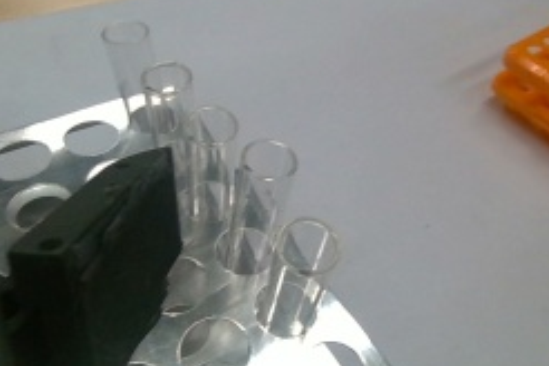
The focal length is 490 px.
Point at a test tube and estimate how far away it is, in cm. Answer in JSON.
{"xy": [306, 259], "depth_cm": 15.5}
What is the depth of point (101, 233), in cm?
7.0
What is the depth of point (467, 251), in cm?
25.7
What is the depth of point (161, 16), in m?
0.363
